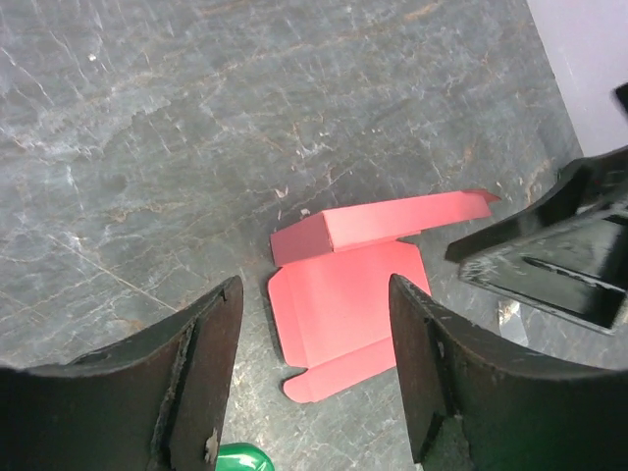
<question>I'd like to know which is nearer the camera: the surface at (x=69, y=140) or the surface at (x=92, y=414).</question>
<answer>The surface at (x=92, y=414) is closer.</answer>
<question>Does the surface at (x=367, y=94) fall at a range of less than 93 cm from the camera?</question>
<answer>Yep</answer>
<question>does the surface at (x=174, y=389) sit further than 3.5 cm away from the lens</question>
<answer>Yep</answer>
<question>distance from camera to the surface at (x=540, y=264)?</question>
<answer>21.0 cm.</answer>
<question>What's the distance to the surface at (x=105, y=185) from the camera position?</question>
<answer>That's 24.5 cm.</answer>
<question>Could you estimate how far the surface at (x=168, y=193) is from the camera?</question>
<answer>Maybe 26.4 cm.</answer>
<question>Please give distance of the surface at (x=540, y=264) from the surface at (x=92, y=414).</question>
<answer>Around 21.9 cm.</answer>
